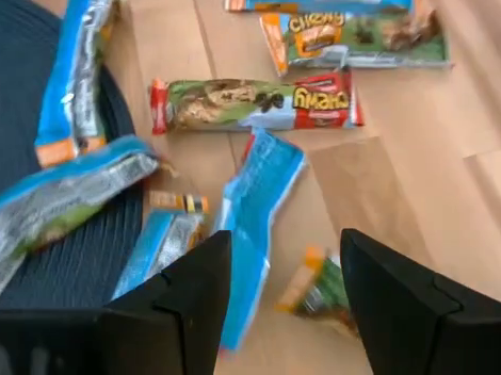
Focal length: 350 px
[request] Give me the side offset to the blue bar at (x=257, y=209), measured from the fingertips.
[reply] 10 mm to the left
